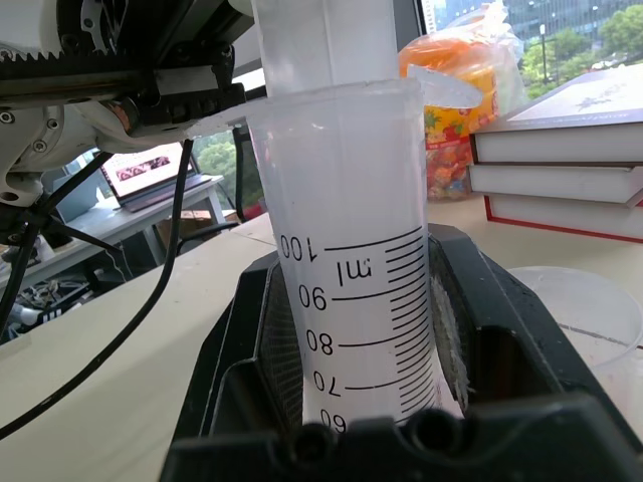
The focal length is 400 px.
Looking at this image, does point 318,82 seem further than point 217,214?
No

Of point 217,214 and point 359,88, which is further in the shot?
point 217,214

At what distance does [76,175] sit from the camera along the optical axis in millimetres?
232

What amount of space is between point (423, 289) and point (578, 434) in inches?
1.40

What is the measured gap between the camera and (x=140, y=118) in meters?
0.120

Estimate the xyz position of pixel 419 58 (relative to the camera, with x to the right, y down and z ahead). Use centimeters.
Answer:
(11.6, -20.1, 44.8)

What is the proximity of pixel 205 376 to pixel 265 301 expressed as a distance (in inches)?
0.68

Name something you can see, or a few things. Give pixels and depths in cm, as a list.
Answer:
- syringe barrel (353, 261): 7.4 cm

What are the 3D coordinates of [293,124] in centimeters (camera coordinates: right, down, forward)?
(-0.4, -2.0, 6.9)

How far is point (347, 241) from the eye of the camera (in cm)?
7.3

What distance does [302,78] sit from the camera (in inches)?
2.85

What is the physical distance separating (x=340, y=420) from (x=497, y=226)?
0.366 m

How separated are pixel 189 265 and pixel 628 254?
50.2 centimetres

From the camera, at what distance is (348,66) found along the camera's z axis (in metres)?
0.070

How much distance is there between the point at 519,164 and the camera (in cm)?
35.6

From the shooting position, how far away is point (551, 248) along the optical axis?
1.137 ft

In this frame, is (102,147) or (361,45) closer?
(361,45)

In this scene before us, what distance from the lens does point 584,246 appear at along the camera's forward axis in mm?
335
